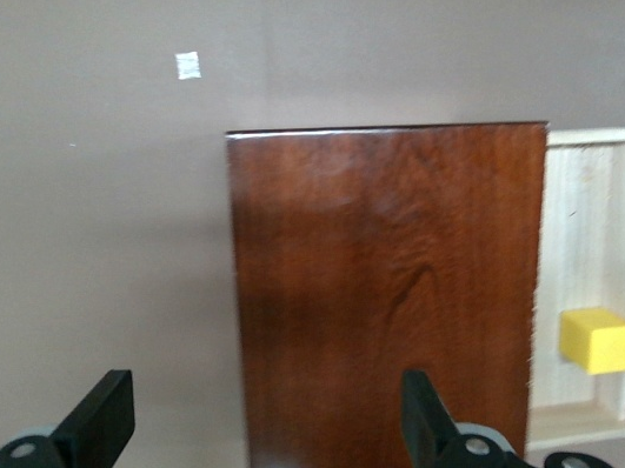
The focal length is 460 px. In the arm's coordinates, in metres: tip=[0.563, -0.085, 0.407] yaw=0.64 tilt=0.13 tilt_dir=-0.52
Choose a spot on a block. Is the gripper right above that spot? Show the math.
Block: pixel (597, 339)
Going straight down, the gripper lands at: (270, 236)
Gap right in the image ≈ 0.325 m
Gap up in the image ≈ -0.133 m
Image right, in the arm's axes = (cos(yaw), sin(yaw)) = (cos(0.64), sin(0.64)) = (0.802, 0.597)
Image up, in the arm's axes = (-sin(yaw), cos(yaw)) = (-0.597, 0.802)
Move = gap right × image right + gap up × image up = 0.325 × (0.802, 0.597) + (-0.133) × (-0.597, 0.802) = (0.340, 0.087) m
New position = tip + move = (0.563, -0.085) + (0.340, 0.087) = (0.903, 0.002) m
Length of the move = √(0.340² + 0.087²) = 0.351 m
Lined up (within 0.02 m)? 0.351 ≥ 0.02, so no
